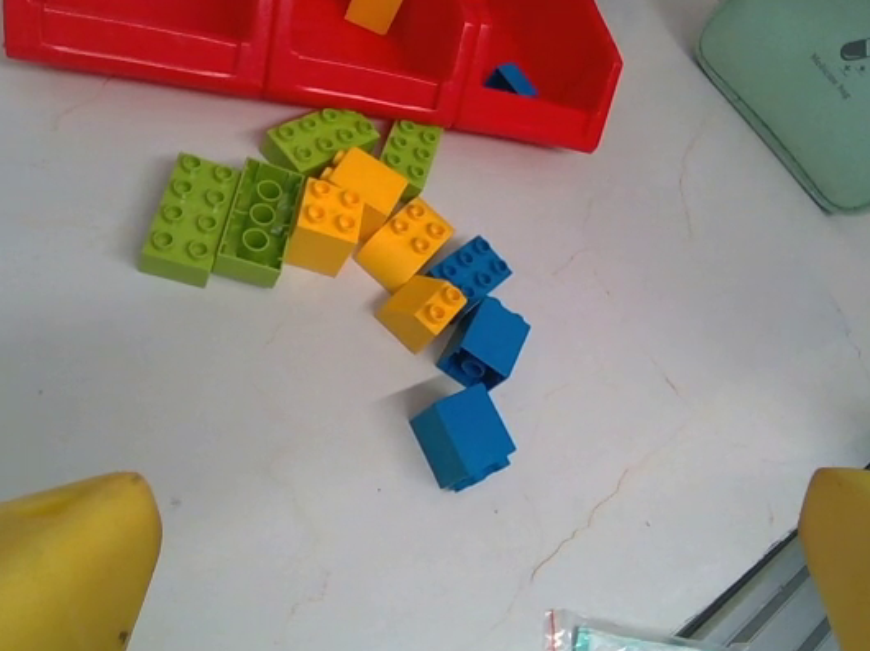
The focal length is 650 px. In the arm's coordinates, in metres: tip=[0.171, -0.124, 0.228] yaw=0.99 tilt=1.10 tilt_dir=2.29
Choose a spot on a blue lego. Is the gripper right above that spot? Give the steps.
Blue lego: pixel (463, 437)
Where the gripper would land: (224, 620)
Offset right in the image ≈ 0.092 m
Offset up in the image ≈ 0.079 m
Image right, in the arm's axes = (cos(yaw), sin(yaw)) = (cos(0.99), sin(0.99)) = (0.549, 0.836)
Image up, in the arm's axes = (-sin(yaw), cos(yaw)) = (-0.836, 0.549)
Move = offset right × image right + offset up × image up = 0.092 × (0.549, 0.836) + 0.079 × (-0.836, 0.549) = (-0.016, 0.120) m
Goal = tip + move = (0.171, -0.124) + (-0.016, 0.120) = (0.155, -0.004) m
Length of the move = √((-0.016)² + 0.120²) = 0.121 m
Lined up (within 0.02 m)? 0.121 ≥ 0.02, so no
